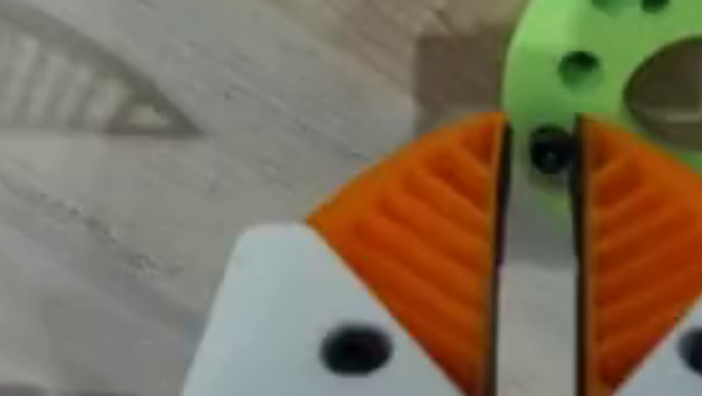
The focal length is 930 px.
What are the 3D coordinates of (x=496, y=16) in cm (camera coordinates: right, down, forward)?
(3.3, -4.2, 21.2)

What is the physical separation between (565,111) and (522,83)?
0.038 ft

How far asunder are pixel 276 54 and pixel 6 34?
0.241 feet

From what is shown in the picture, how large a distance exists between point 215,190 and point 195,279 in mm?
34

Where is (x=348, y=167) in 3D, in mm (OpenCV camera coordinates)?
(0, -8, 249)

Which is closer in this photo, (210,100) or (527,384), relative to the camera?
(210,100)

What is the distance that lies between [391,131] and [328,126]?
0.017 meters

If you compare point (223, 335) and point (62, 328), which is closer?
point (223, 335)

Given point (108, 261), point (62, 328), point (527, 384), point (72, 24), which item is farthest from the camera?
point (62, 328)

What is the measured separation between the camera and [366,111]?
237 millimetres

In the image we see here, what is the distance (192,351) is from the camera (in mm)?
305

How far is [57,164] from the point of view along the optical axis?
0.912 feet

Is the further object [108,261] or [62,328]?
[62,328]

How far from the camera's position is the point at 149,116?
0.259 m

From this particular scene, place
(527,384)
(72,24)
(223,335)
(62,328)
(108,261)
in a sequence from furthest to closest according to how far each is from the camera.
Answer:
(62,328) → (108,261) → (527,384) → (72,24) → (223,335)

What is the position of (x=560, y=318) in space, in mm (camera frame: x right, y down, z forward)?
(57, 33, 254)

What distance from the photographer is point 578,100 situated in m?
0.203

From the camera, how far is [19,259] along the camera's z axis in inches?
11.97

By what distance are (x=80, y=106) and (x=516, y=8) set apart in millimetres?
123

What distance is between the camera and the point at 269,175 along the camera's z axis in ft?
0.846

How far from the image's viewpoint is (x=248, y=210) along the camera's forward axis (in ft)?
0.877

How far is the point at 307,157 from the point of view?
25.1 cm

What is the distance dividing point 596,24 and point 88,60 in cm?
13.6
